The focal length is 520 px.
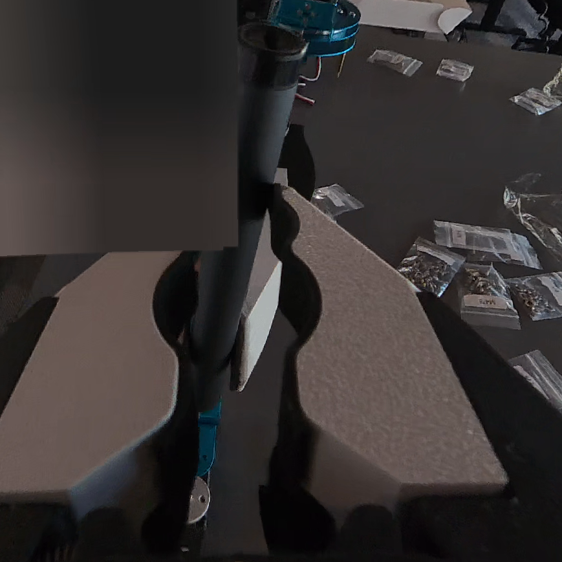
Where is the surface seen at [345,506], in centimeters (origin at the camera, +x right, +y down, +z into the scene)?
(0.9, 3.0, 7.6)

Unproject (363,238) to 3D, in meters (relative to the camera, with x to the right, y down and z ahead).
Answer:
(0.067, -0.039, 0.435)

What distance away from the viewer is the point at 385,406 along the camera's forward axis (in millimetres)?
77

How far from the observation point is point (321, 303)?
3.72 inches

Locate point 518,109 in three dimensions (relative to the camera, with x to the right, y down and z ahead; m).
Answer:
(0.281, -0.210, 0.624)

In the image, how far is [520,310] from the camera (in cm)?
40.9

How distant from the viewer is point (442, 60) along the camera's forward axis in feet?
2.26

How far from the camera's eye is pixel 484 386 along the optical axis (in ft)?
0.27

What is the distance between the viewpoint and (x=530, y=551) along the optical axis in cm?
6.2

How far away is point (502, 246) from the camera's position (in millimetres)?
449

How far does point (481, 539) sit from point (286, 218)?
7.4cm

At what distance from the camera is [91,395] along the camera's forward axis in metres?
0.08

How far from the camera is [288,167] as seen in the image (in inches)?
9.40
